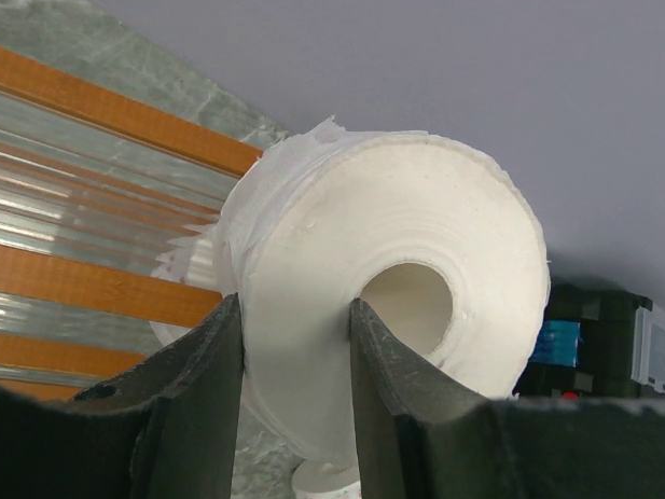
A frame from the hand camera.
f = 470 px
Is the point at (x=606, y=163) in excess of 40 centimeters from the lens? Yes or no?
yes
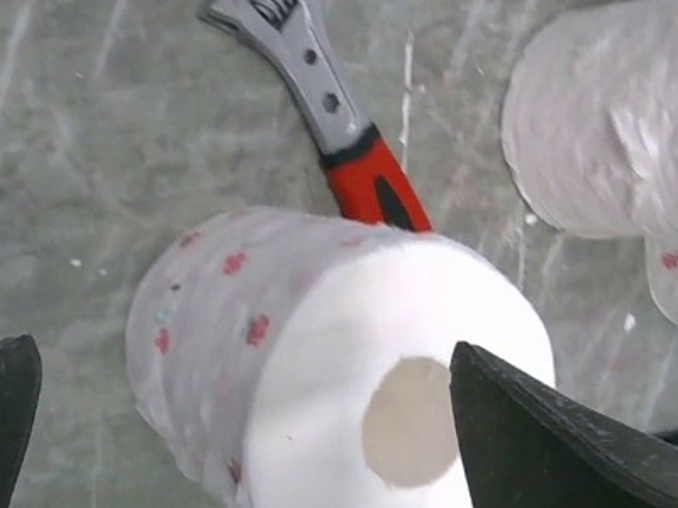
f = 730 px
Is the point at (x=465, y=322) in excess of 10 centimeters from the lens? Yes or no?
yes
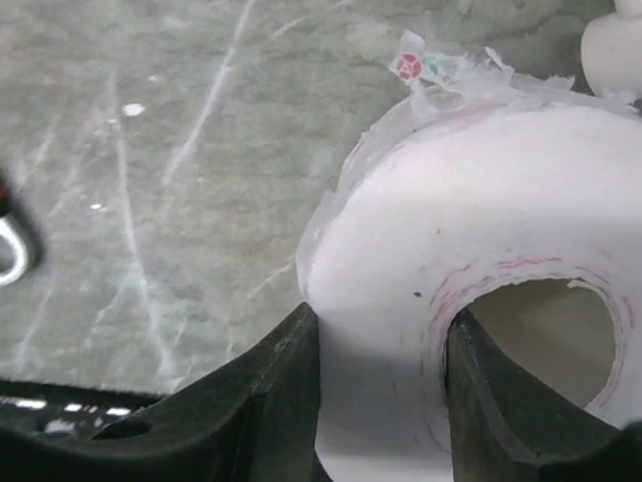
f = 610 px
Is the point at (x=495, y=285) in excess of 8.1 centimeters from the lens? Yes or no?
yes
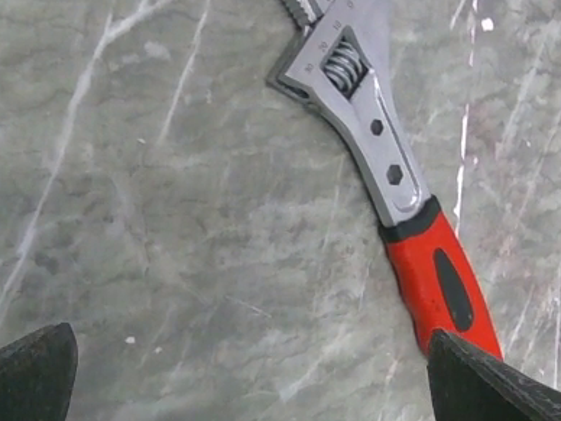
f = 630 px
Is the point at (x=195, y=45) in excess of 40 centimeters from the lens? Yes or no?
no
